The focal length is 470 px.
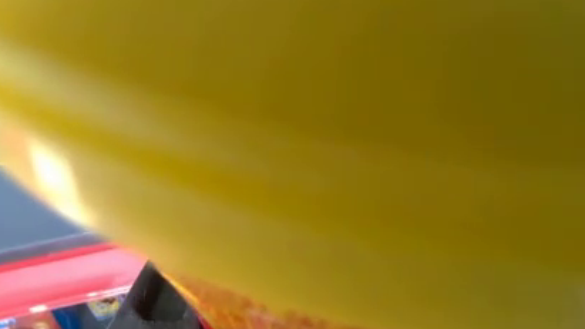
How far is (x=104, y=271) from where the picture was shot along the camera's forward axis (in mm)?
326

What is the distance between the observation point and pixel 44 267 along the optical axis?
312 millimetres

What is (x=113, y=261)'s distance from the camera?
32.6cm

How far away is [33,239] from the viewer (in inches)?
12.54

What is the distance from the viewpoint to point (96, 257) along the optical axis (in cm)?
32.1

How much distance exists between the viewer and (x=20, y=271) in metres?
0.308

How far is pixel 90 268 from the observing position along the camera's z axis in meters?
0.323
